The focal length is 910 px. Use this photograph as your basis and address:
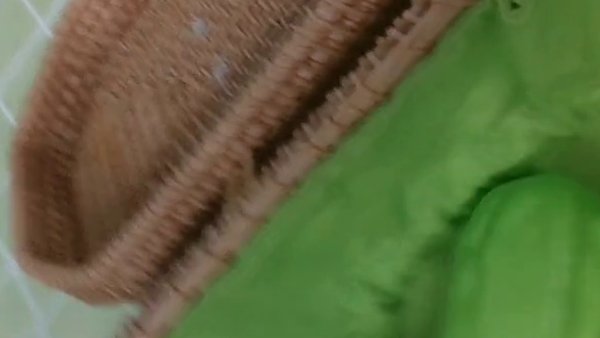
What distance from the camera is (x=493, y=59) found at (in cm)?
21.7

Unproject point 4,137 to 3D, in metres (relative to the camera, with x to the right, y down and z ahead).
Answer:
(-0.154, -0.017, 0.475)

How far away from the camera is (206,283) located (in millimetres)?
236

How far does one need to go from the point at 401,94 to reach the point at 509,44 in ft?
0.088

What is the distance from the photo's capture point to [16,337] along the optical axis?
450 millimetres

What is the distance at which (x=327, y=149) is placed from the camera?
22.3cm

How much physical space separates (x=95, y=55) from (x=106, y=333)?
127mm

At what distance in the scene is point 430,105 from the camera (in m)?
0.222

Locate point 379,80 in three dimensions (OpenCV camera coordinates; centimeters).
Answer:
(1.8, -2.0, 21.3)

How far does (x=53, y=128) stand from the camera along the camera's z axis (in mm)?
382

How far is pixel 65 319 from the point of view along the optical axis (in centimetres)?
43.3

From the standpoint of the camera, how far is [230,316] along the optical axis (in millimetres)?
245

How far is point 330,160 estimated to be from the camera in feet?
0.738

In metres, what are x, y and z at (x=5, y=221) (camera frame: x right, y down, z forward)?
(-0.152, 0.027, 0.466)
